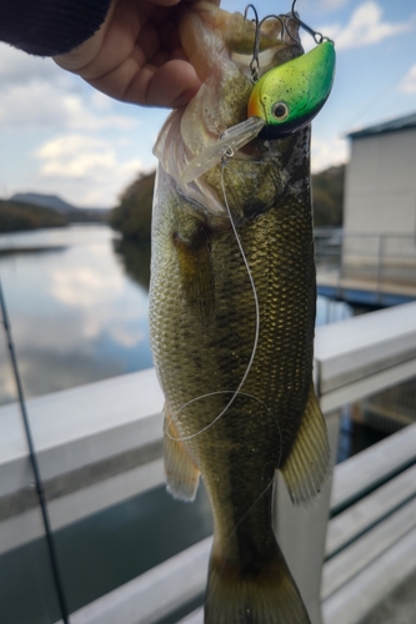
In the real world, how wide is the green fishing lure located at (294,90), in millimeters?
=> 32 mm
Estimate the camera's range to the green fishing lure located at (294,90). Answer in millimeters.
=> 286 mm
